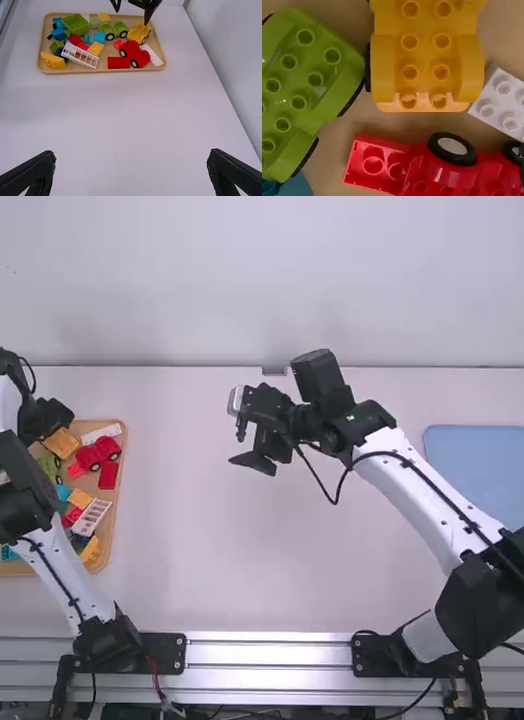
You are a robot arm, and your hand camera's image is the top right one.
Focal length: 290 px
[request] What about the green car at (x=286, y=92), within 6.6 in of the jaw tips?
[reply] yes
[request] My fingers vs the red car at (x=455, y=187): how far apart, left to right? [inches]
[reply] right by 1.5 in
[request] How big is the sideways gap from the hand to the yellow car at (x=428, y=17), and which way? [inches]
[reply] right by 0.9 in
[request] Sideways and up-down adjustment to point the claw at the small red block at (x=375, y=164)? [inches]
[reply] left by 0.1 in and down by 2.5 in
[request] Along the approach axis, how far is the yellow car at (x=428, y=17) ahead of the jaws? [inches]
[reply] about 2.6 in
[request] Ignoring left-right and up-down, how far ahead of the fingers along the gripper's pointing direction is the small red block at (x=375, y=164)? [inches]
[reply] about 2.4 in
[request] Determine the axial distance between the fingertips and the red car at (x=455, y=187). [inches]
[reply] about 1.3 in
